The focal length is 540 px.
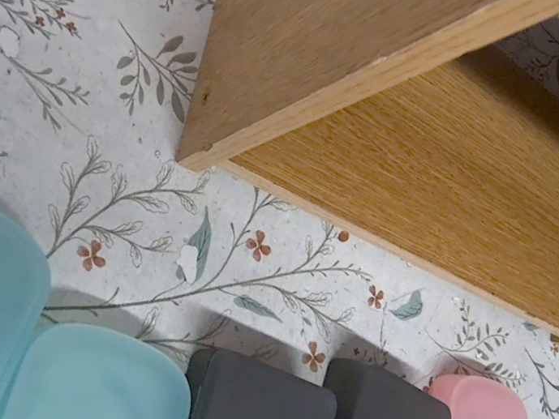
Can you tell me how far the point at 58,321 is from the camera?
0.688 ft

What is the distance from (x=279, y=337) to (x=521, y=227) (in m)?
0.19

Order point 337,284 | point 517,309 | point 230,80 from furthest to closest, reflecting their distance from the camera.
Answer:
point 517,309, point 337,284, point 230,80

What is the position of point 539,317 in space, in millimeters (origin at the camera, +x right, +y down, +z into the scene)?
(163, 67, 379)

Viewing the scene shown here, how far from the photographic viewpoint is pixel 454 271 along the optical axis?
0.33 metres

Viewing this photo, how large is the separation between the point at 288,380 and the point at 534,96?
27.7 centimetres

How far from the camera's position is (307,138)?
276 millimetres

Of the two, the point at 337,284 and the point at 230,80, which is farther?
the point at 337,284

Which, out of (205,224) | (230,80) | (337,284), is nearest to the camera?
(230,80)

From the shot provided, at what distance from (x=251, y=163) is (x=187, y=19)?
0.08 metres

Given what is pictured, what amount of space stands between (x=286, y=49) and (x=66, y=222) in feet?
0.36

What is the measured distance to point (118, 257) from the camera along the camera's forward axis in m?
0.23

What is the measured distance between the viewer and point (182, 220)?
25.0 centimetres

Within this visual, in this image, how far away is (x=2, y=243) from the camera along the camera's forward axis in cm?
18.4

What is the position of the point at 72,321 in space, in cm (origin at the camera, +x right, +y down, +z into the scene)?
(-8.7, 4.4, 21.4)

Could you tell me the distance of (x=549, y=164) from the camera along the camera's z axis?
0.41 metres

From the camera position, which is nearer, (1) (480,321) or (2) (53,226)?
(2) (53,226)

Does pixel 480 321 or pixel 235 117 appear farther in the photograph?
pixel 480 321

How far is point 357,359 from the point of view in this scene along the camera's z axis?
0.28 meters

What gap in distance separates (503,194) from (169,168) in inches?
8.90

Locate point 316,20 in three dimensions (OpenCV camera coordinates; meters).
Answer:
(0.010, -0.060, 0.194)

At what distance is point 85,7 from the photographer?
23.7cm

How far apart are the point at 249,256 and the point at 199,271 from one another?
0.098 ft
